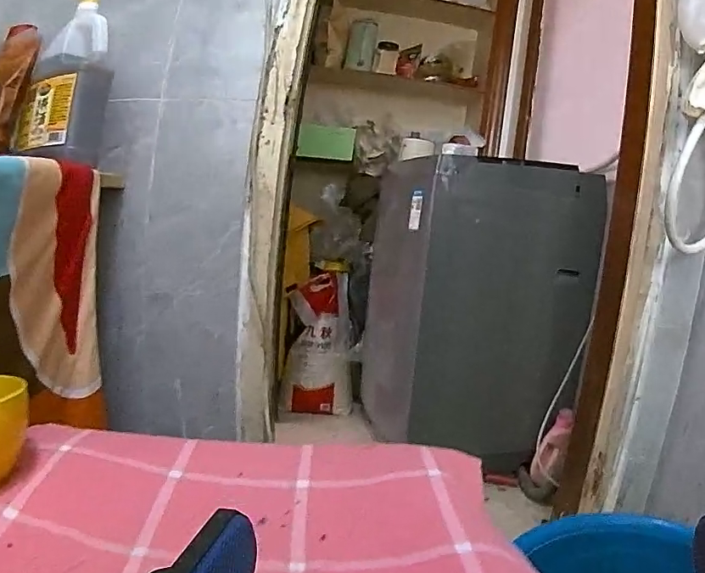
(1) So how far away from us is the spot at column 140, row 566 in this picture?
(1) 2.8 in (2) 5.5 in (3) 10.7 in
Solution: (3)
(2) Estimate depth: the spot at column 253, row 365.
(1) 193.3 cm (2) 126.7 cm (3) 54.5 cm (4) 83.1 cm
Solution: (4)
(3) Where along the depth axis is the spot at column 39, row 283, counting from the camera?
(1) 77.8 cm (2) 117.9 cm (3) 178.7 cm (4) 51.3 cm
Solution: (4)
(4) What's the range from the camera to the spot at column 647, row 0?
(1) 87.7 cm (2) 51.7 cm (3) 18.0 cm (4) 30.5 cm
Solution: (1)
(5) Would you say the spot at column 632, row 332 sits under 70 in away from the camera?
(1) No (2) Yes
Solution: (2)
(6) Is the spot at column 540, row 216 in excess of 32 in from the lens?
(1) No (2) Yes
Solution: (2)
